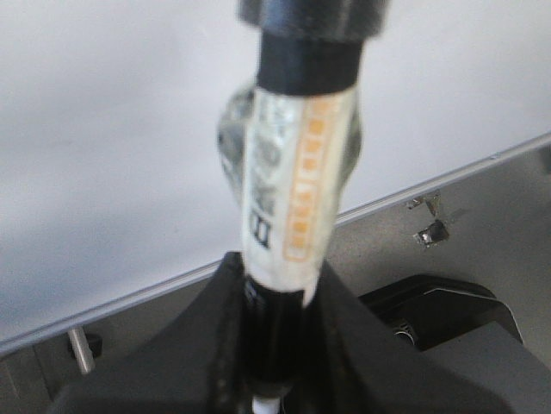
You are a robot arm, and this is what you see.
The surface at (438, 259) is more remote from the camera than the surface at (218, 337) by 97 centimetres.
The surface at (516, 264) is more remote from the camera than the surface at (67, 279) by 81 centimetres.
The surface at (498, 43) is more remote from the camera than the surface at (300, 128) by 16 centimetres.
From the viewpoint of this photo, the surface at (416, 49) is 21 centimetres away.
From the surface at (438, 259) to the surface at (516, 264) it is 20 centimetres.
